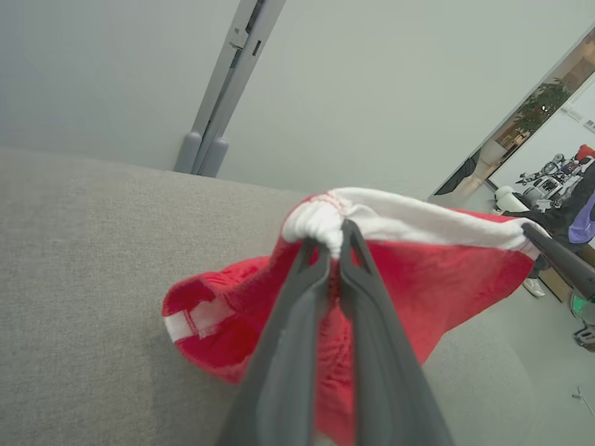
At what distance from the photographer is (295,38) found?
2.252 ft

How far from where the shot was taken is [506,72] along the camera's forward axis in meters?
0.939

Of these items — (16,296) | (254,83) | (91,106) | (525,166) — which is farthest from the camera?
(525,166)

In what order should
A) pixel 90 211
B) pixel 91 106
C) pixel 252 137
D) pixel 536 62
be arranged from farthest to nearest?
pixel 536 62, pixel 252 137, pixel 91 106, pixel 90 211

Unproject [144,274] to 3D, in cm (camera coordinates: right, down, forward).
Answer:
(-14.3, 4.8, 29.6)

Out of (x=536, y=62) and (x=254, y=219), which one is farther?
(x=536, y=62)

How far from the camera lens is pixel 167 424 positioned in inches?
8.89

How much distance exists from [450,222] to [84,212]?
13.20 inches

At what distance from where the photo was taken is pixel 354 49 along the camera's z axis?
2.452 ft

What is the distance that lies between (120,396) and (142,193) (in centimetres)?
22.7

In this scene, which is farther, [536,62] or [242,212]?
[536,62]

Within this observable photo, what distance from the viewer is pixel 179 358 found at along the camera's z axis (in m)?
0.259

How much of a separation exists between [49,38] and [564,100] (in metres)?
4.539

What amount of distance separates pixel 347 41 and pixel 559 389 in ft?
5.615

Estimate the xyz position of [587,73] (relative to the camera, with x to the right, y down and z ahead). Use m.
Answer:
(3.262, -1.690, 2.963)

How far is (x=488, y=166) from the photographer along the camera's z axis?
3.754m

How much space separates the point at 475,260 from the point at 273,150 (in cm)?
80.1

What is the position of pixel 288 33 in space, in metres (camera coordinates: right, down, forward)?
(-0.020, -0.433, 0.674)

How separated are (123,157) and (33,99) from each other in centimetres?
20.0

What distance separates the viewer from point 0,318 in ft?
0.724

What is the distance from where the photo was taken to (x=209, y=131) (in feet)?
2.610

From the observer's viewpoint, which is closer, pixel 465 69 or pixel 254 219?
pixel 254 219

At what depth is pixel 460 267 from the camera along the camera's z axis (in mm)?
151
